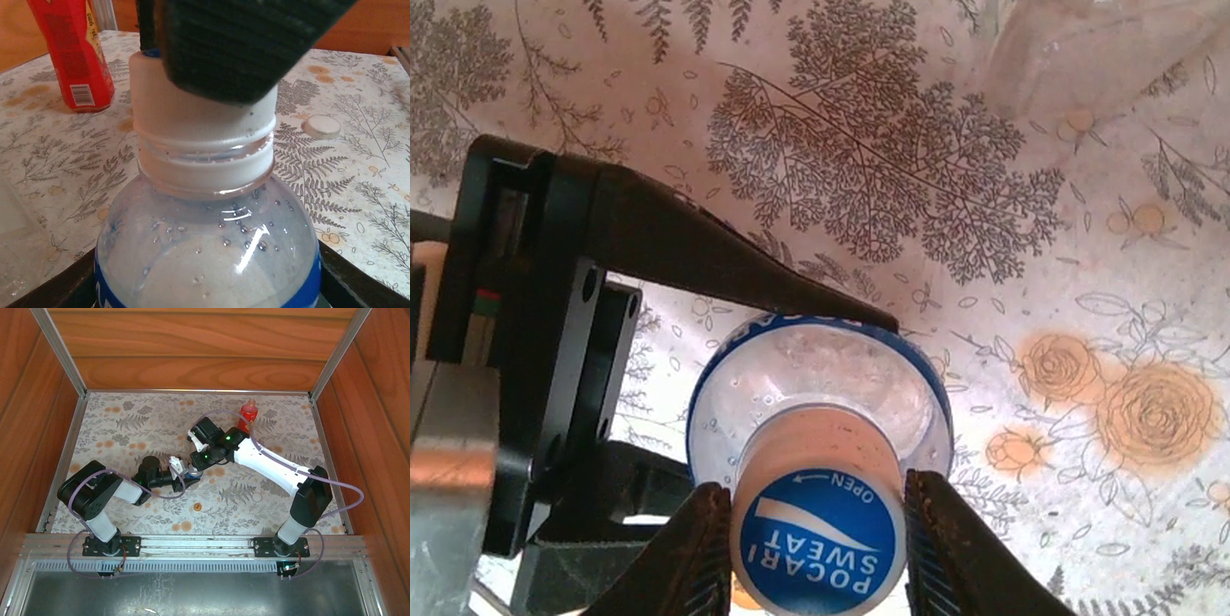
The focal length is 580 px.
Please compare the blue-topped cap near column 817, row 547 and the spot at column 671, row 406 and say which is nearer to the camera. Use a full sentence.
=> Measured from the camera, the closer of the blue-topped cap near column 817, row 547 and the spot at column 671, row 406 is the blue-topped cap near column 817, row 547.
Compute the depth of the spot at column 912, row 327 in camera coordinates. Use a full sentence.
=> The spot at column 912, row 327 is at a depth of 0.247 m.
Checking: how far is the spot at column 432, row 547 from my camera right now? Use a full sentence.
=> The camera is separated from the spot at column 432, row 547 by 0.064 m.
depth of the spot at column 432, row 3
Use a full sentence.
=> From the lens, the spot at column 432, row 3 is about 0.281 m away.
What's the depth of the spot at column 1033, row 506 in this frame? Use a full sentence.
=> From where the picture was taken, the spot at column 1033, row 506 is about 0.242 m away.
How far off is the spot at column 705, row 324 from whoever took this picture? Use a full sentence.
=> The distance from the camera to the spot at column 705, row 324 comes out to 0.263 m.
